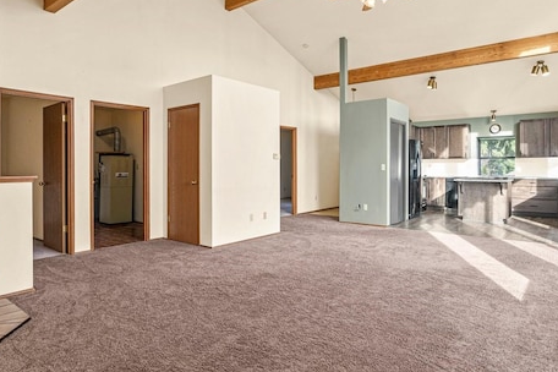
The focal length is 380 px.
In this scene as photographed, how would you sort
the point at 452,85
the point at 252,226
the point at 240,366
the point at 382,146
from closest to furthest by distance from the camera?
1. the point at 240,366
2. the point at 252,226
3. the point at 382,146
4. the point at 452,85

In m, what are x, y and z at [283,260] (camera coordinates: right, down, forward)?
(0.05, 0.88, 4.60)

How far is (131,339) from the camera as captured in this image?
2.52 metres

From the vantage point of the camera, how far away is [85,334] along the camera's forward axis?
2596 mm

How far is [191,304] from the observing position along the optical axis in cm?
316

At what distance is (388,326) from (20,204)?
3258mm

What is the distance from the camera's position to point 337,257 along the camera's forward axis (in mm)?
4729

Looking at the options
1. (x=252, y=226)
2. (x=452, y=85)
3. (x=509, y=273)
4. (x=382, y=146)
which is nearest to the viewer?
(x=509, y=273)

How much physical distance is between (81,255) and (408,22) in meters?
6.48

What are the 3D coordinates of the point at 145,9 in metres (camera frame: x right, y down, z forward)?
(-2.01, -2.65, 5.57)

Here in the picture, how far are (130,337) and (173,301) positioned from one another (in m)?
0.67

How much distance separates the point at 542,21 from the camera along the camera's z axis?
243 inches

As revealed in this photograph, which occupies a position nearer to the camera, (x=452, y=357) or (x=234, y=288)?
(x=452, y=357)

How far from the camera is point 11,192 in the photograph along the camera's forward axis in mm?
3360

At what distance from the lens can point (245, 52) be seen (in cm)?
735

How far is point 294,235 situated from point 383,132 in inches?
104

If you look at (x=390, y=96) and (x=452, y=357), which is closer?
(x=452, y=357)

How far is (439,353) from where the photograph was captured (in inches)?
91.7

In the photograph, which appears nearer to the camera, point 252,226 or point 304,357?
point 304,357

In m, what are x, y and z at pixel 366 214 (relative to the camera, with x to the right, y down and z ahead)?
(1.70, 0.55, 7.37)

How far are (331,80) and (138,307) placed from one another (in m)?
7.32

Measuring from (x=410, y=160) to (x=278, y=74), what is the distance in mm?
3483

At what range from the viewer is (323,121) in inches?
380
